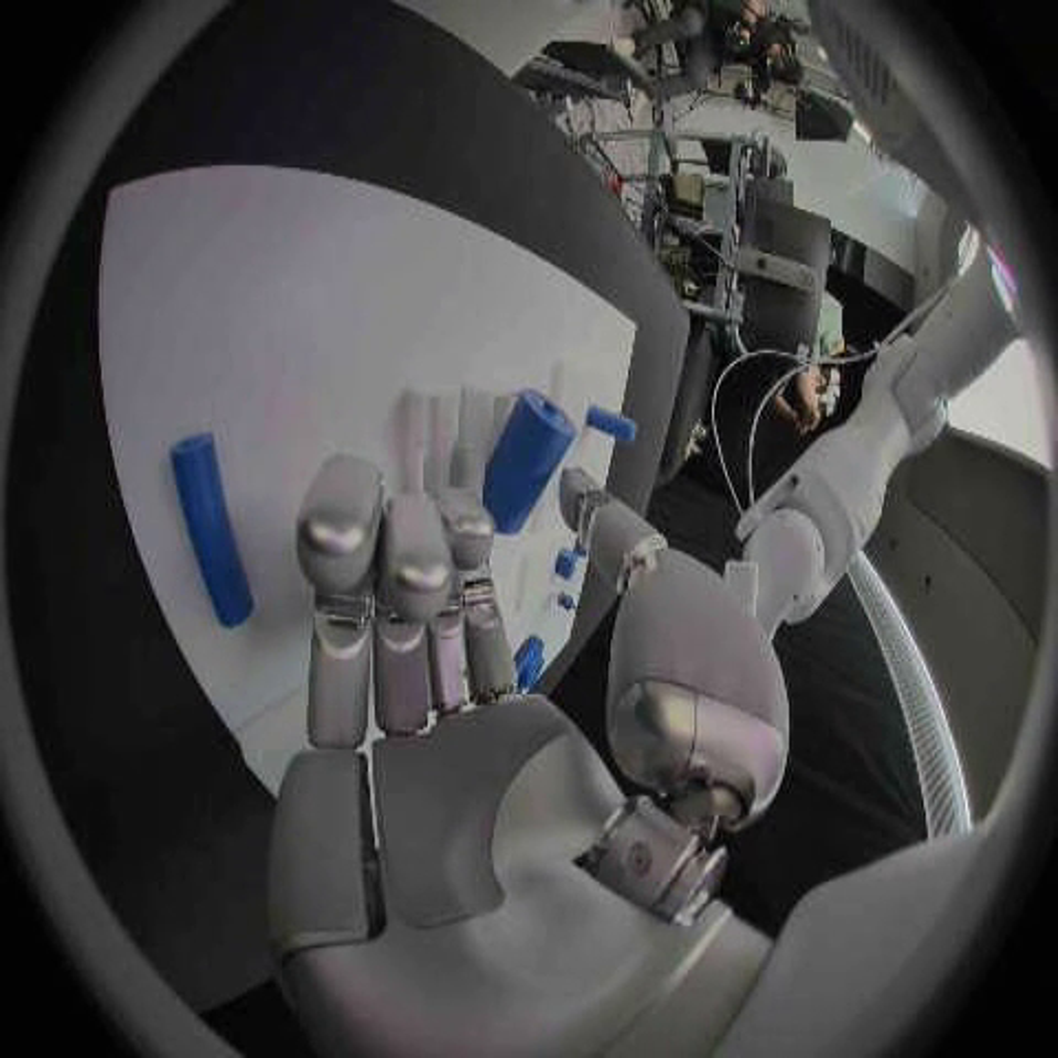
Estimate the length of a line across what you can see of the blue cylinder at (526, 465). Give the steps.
Actual size ≈ 3.3 cm
Opposite edges: (494, 449), (549, 477)
Apparent size = √((549 − 494)² + (477 − 449)²) = 62 px
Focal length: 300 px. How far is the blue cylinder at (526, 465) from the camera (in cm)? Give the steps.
Distance from the camera = focal length × actual size / apparent size = 300 × 3.3 / 62 = 16.0 cm
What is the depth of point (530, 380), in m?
0.18
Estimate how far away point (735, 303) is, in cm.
89.5
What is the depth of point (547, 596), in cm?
32.0
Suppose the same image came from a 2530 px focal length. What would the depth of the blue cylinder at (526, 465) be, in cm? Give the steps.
Distance from the camera = focal length × actual size / apparent size = 2530 × 3.3 / 62 = 134.7 cm
